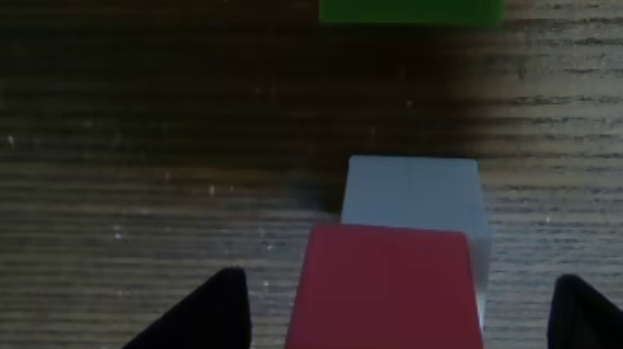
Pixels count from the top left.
Q: Which has less clearance from the photo's bottom edge, the red cube @ (381, 321) or the grey cube @ (418, 198)?
A: The red cube.
Q: In a Cartesian frame with y pointing up over the image, would subtracting the y of the red cube @ (381, 321) from the y of the grey cube @ (418, 198) give a positive or negative number?
A: Positive.
